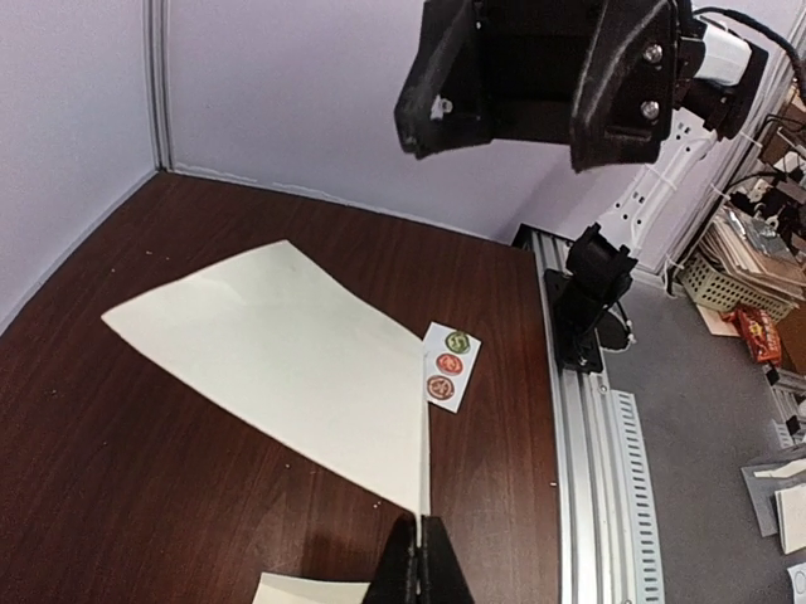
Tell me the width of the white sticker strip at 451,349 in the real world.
Around 5.6 cm
